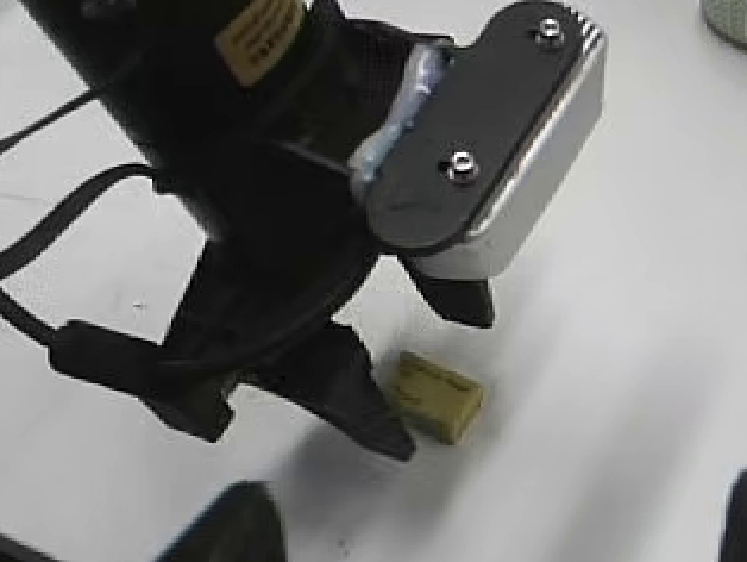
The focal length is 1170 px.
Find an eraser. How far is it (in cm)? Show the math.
Location: (441, 396)
Opposite edges: (416, 434), (444, 368)
Size in the image = √((444 - 416)² + (434 - 368)²) = 72 px
Physical size ≈ 2.4 cm
Distance = focal length × physical size / size in the image = 1170 × 2.4 / 72 = 39.0 cm
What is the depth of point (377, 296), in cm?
42.8
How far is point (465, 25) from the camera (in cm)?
53.0
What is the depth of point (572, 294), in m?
0.43
